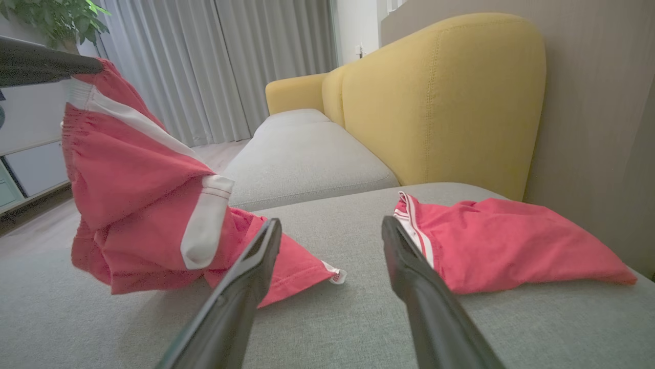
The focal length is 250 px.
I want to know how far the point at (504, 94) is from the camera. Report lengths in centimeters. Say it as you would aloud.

fifty-five centimetres

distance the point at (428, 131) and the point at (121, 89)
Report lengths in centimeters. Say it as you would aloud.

fifty-seven centimetres

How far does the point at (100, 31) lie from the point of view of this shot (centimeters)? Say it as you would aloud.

two hundred sixty-eight centimetres

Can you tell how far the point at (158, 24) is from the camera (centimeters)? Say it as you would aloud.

two hundred ninety-two centimetres

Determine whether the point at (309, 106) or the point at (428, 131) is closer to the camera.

the point at (428, 131)

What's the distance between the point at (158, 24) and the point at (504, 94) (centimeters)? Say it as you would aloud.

three hundred ninety-two centimetres

